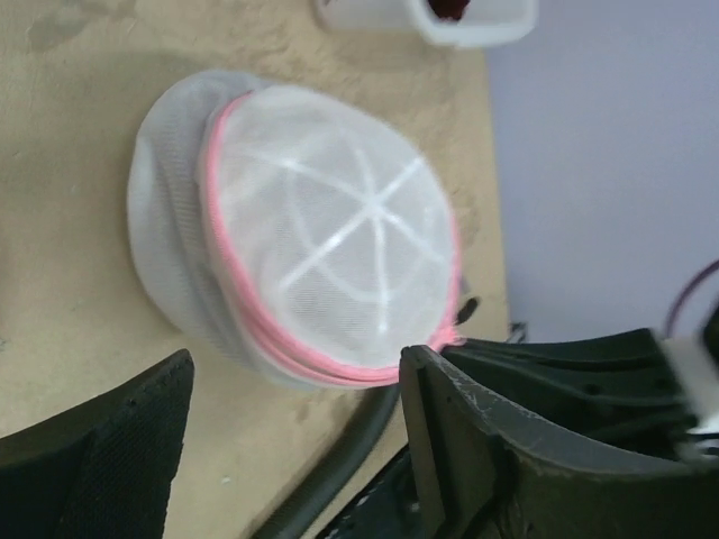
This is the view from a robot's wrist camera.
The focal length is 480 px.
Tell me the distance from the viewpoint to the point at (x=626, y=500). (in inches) 1.9
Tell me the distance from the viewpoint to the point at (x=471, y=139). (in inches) 24.6
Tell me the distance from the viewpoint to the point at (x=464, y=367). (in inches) 10.6
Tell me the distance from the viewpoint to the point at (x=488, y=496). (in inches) 3.3
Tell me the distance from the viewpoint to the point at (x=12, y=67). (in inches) 8.3
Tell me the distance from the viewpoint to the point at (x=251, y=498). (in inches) 13.0
